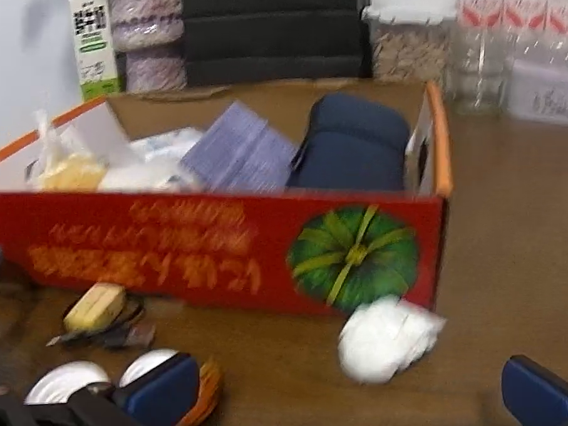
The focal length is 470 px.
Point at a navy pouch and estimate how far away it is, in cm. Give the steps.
Position in the image: (356, 141)
Endpoints: (304, 138), (405, 151)
Size in pixels = sqrt((405 - 304)**2 + (151 - 138)**2) = 102 px
Real size ~ 6.6 cm
Distance from the camera = focal length * real size / size in pixels = 470 * 6.6 / 102 = 30.4 cm
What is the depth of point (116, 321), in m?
0.222
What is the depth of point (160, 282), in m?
0.233
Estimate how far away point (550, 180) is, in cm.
37.9
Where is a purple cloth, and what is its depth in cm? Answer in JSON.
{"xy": [242, 155], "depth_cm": 26.1}
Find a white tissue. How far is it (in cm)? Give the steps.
Position in the image: (387, 333)
Endpoints: (365, 383), (406, 302)
Size in pixels = sqrt((406 - 365)**2 + (383 - 302)**2) = 91 px
Real size ~ 4.0 cm
Distance from the camera = focal length * real size / size in pixels = 470 * 4.0 / 91 = 20.7 cm
